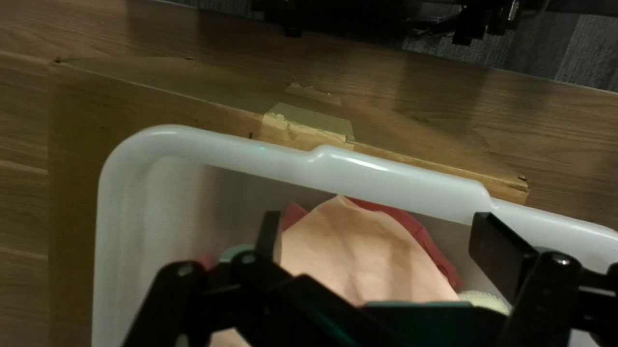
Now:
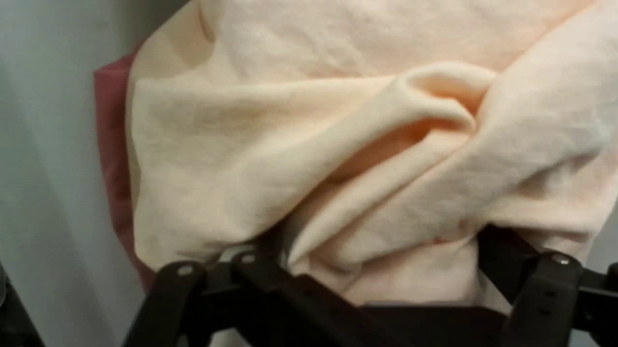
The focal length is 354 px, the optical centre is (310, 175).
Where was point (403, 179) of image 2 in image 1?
out of view
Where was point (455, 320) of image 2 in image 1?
on the gripper
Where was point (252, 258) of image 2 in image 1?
on the gripper
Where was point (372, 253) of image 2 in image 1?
out of view
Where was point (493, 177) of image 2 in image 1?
out of view
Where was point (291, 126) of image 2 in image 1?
out of view
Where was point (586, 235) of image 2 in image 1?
out of view
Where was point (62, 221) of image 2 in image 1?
out of view
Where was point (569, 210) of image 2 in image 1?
out of view
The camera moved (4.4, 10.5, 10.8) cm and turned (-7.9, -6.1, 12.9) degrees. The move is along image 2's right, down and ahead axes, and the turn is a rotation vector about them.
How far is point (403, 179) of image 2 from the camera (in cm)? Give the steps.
Same point in image 1: out of view, so can't triangulate
Estimated depth ≈ 10.9 cm
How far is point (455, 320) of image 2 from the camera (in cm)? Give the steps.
Same point in image 1: it moves with the camera, so can't triangulate
Estimated depth ≈ 9.0 cm
